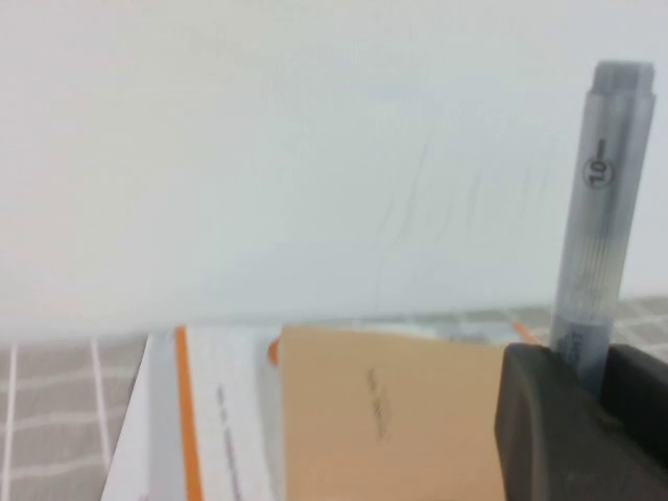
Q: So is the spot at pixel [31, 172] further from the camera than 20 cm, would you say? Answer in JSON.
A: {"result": true}
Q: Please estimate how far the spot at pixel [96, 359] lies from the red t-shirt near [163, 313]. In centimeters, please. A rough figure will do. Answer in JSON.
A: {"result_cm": null}
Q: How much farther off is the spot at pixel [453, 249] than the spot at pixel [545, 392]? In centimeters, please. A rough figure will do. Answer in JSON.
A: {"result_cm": 45}
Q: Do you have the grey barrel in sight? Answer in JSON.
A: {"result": true}
